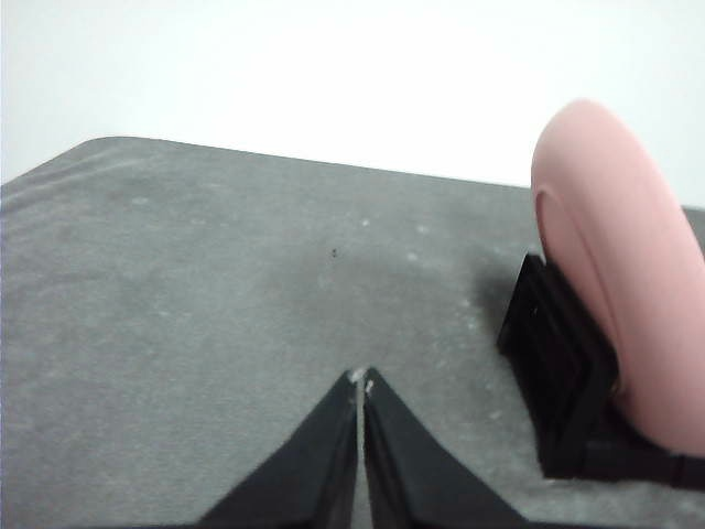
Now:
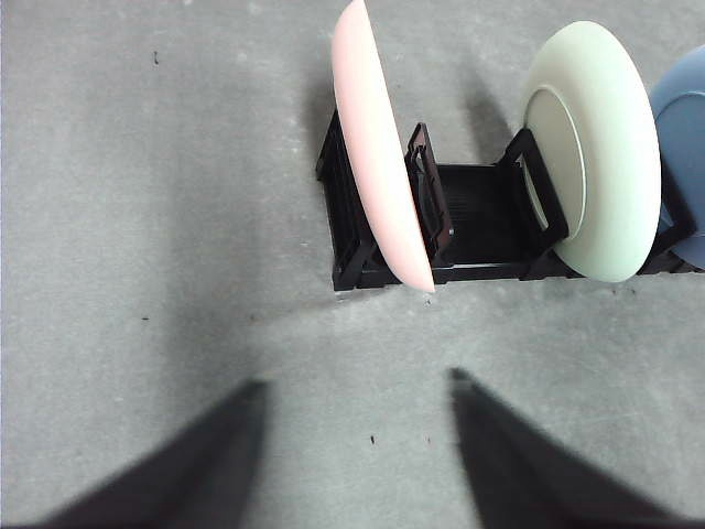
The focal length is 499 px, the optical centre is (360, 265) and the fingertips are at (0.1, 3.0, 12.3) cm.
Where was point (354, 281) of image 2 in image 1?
[574, 462]
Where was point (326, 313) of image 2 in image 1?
[540, 503]
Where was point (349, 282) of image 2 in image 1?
[567, 463]
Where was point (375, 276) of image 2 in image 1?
[606, 455]
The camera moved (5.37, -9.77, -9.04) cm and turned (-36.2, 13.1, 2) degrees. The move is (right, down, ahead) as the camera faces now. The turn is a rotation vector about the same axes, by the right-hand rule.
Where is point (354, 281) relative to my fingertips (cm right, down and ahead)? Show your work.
In image 1: (574, 462)
Lens distortion: small
Without the rotation = (574, 462) rotated by (36.2, -13.1, -2) degrees = (442, 126)
Parallax in y = 126 - 281 = -155 px
Pixels from centre = 126 - 265 = -139 px
Depth = (focal length * move down - pixels from centre * move ahead) / parallax = (499 * (-9.77) - (-139) * (-9.04)) / (-155) = (-4875.23 - 1256.56) / (-155) = -6131.79 / (-155) = 39.6 cm
Right of the camera = (x - centre x) * depth / focal length = (354 - 360) * 39.6 / 499 = -0.5 cm
Down from the camera = (y - centre y) * depth / focal length = (281 - 265) * 39.6 / 499 = 1.3 cm
From the fingertips = (right, down, depth) - fingertips = (-0.5, 1.3, 39.6) - (0.1, 3.0, 12.3) = (-0.6, -1.7, 27.3) cm
Between the fingers? no
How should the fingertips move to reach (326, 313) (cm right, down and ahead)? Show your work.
In image 1: (540, 503)
Lens distortion: small
Without the rotation = (540, 503) rotated by (36.2, -13.1, -2) degrees = (409, 163)
Parallax in y = 163 - 313 = -150 px
Pixels from centre = 163 - 265 = -102 px
Depth = (focal length * move down - pixels from centre * move ahead) / parallax = (499 * (-9.77) - (-102) * (-9.04)) / (-150) = (-4875.23 - 922.08) / (-150) = -5797.31 / (-150) = 38.6 cm
Right of the camera = (x - centre x) * depth / focal length = (326 - 360) * 38.6 / 499 = -2.6 cm
Down from the camera = (y - centre y) * depth / focal length = (313 - 265) * 38.6 / 499 = 3.7 cm
From the fingertips = (right, down, depth) - fingertips = (-2.6, 3.7, 38.6) - (0.1, 3.0, 12.3) = (-2.7, 0.7, 26.3) cm
Between the fingers? no
